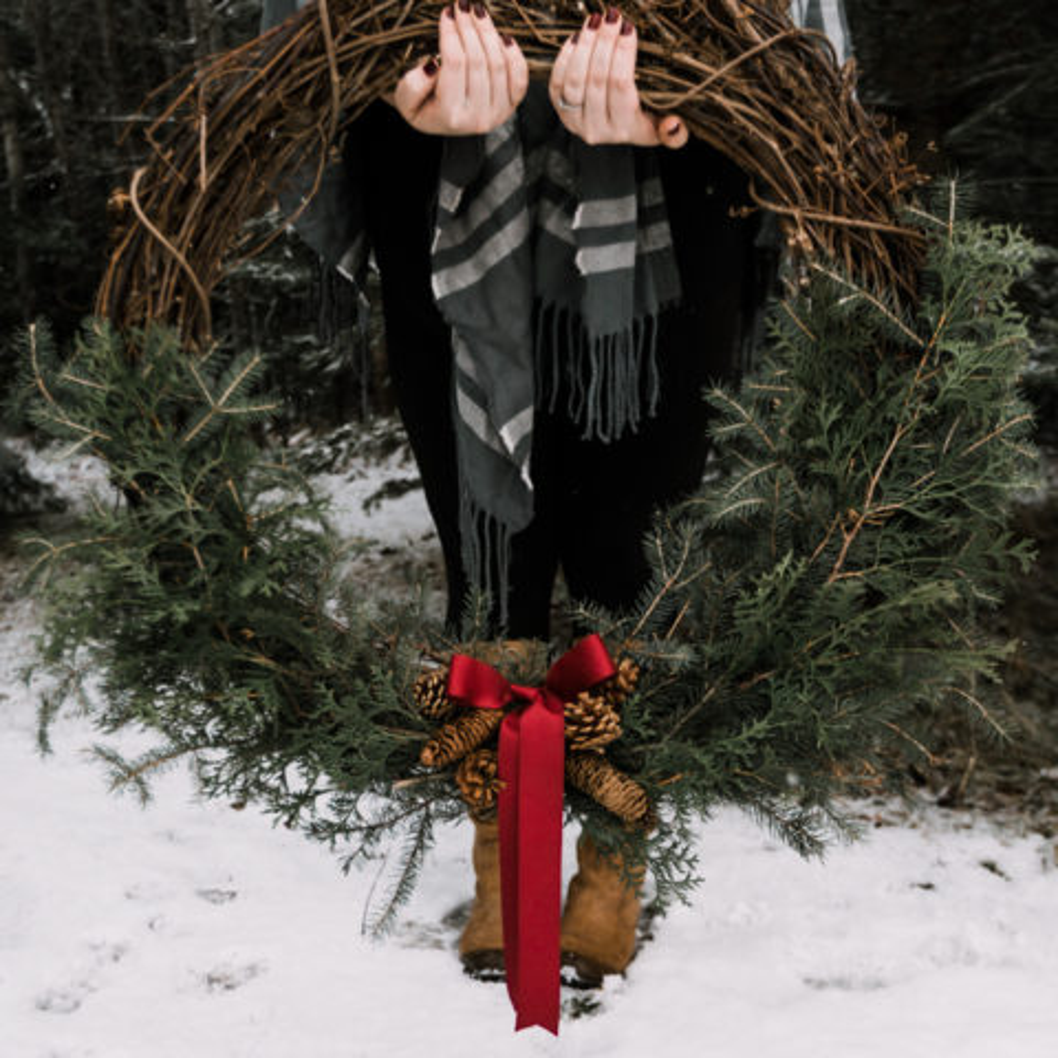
Can I get the width of the black pants?
1) 0.2 metres
2) 0.4 metres
2) 0.4 metres
How far does the red velvet bow at pixel (532,812) sit from the tan suede boot at pixel (483,907)?
1) 0.4 metres
2) 1.1 metres
3) 0.7 metres
1) 0.4 metres
Counting whichever dimension is longest, which is bigger, the greenery garland or the red velvet bow?
1) the red velvet bow
2) the greenery garland
2) the greenery garland
How far does the camera sit from the red velvet bow?
1) 0.9 metres
2) 1.3 metres
2) 1.3 metres
Who is nearer to the camera, the black pants or the pine cone at pixel (461,737)?
1) the black pants
2) the pine cone
2) the pine cone
